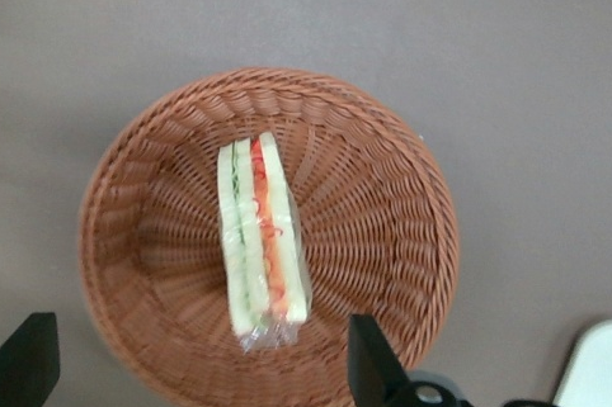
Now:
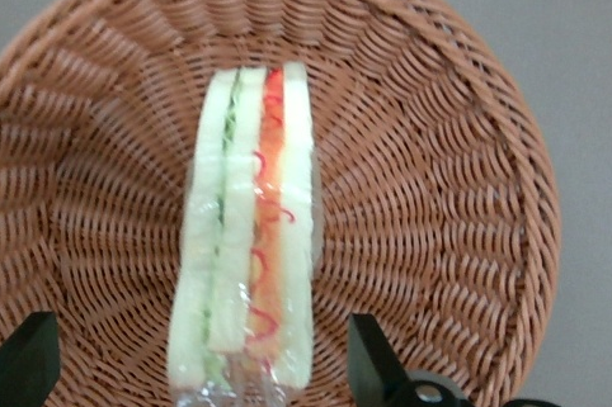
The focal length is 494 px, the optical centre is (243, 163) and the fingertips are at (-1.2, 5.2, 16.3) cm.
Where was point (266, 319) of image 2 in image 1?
[278, 290]
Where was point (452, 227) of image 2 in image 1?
[401, 245]
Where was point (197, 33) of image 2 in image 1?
[202, 126]
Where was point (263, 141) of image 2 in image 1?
[256, 190]
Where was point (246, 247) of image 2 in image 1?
[260, 255]
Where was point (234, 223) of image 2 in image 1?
[250, 243]
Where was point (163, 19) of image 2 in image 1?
[180, 126]
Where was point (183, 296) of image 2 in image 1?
[231, 288]
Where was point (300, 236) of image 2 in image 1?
[287, 242]
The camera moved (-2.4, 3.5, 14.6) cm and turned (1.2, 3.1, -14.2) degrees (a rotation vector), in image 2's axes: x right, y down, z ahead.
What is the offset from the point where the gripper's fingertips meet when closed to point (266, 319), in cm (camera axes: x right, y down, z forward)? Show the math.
Match in image 1: (278, 290)
Lens distortion: small
Without the rotation = (278, 290) rotated by (-1.2, -3.1, 14.2) degrees = (218, 302)
Parallax in x = 218 − 266 = -48 px
Pixels from centre = 218 − 243 = -25 px
Depth = (focal length × move right − pixels from centre × move ahead) ÷ parallax = (494 × (-2.4) − (-25) × 14.6) ÷ (-48) = (-1185.6 − (-365)) ÷ (-48) = -820.6 ÷ (-48) = 17.1 cm
Right of the camera = (x − centre x) × depth ÷ focal length = (266 − 243) × 17.1 ÷ 494 = 0.8 cm
Down from the camera = (y − centre y) × depth ÷ focal length = (319 − 163) × 17.1 ÷ 494 = 5.4 cm
From the fingertips = (right, down, depth) − fingertips = (0.8, 5.4, 17.1) − (-1.2, 5.2, 16.3) = (2.0, 0.2, 0.8) cm
Would the fingertips close on that exact spot? maybe
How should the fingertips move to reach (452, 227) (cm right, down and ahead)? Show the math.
Match in image 1: (401, 245)
Lens distortion: small
Without the rotation = (401, 245) rotated by (-1.2, -3.1, 14.2) degrees = (347, 287)
Parallax in x = 347 − 452 = -105 px
Pixels from centre = 347 − 243 = 104 px
Depth = (focal length × move right − pixels from centre × move ahead) ÷ parallax = (494 × (-2.4) − 104 × 14.6) ÷ (-105) = (-1185.6 − 1518.4) ÷ (-105) = -2704 ÷ (-105) = 25.8 cm
Right of the camera = (x − centre x) × depth ÷ focal length = (452 − 243) × 25.8 ÷ 494 = 10.9 cm
Down from the camera = (y − centre y) × depth ÷ focal length = (227 − 163) × 25.8 ÷ 494 = 3.3 cm
From the fingertips = (right, down, depth) − fingertips = (10.9, 3.3, 25.8) − (-1.2, 5.2, 16.3) = (12.1, -1.9, 9.5) cm
Would the fingertips close on that exact spot? no
